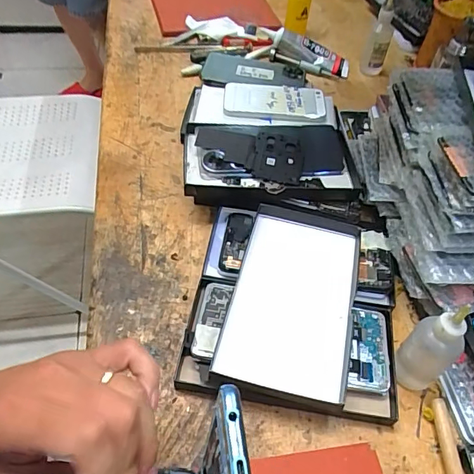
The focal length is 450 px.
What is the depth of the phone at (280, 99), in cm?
55.0
